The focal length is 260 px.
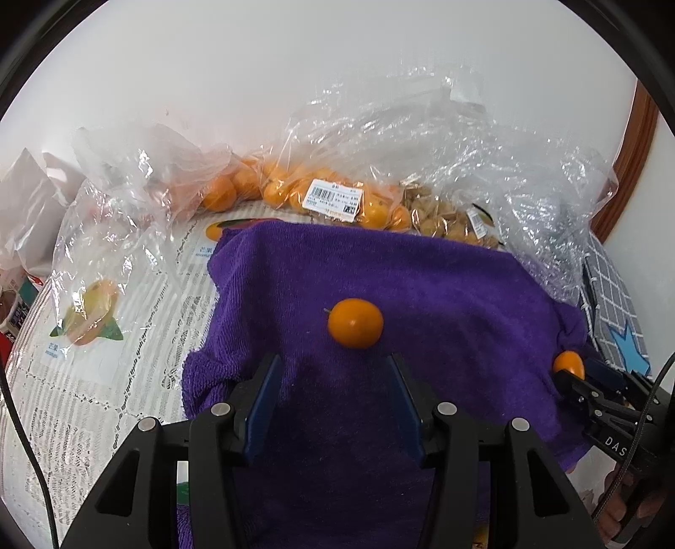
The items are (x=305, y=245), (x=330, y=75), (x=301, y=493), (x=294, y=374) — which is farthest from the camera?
(x=330, y=75)

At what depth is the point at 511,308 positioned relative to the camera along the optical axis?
220mm

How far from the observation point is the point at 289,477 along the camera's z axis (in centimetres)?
10.5

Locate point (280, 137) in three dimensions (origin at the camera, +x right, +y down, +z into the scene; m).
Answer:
(-0.064, -0.187, 0.267)

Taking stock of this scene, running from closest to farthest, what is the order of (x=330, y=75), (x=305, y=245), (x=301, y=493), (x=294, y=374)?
(x=301, y=493) < (x=294, y=374) < (x=305, y=245) < (x=330, y=75)

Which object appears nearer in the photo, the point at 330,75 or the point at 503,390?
the point at 503,390

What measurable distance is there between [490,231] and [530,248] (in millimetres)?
54

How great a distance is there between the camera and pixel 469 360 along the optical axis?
17.1 centimetres

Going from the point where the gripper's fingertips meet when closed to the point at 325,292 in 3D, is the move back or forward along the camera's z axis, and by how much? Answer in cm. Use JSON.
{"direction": "forward", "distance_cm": 6.1}

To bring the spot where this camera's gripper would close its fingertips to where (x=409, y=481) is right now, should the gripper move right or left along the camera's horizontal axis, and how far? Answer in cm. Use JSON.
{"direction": "right", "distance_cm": 4.1}

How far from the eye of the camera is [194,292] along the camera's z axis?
178mm

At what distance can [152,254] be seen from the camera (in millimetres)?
186

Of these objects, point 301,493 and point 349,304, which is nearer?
point 301,493

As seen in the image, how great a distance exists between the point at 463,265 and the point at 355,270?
0.110 meters

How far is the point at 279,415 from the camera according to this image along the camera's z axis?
5.06 inches

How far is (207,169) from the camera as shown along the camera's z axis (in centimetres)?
22.1

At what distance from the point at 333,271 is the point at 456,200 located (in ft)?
0.584

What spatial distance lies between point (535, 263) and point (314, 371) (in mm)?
264

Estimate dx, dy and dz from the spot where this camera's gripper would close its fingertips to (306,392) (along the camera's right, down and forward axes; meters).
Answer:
(-0.016, 0.022, 0.010)

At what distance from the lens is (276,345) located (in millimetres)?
156

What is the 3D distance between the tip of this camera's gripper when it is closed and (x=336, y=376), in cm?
2.5

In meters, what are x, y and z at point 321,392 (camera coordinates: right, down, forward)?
(-0.007, 0.057, 0.142)

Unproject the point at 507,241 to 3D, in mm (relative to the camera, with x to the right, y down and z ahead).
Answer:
(194, -58, 240)

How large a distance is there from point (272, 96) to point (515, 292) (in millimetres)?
369

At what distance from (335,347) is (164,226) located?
0.181m

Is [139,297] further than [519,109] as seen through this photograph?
No

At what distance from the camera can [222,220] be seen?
0.248 meters
